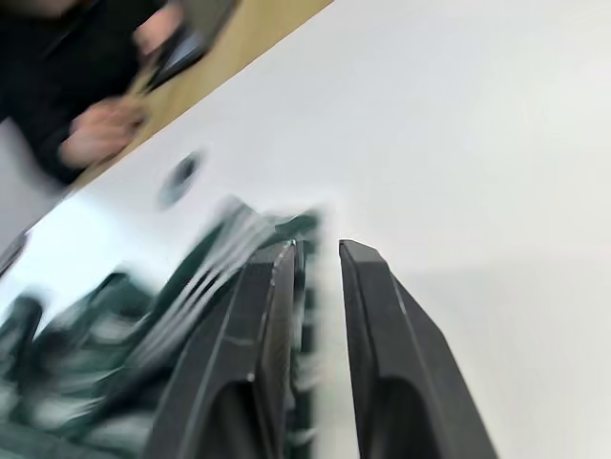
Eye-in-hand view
depth of the spot at (454, 406)	5 centimeters
range to the spot at (247, 312)	6 centimeters
the spot at (413, 332) z distance from camera	6 centimeters
3D dist the spot at (456, 429) to the spot at (451, 373)	1 centimeter
depth at the spot at (456, 429)	5 centimeters
the spot at (242, 312) distance to camera	6 centimeters
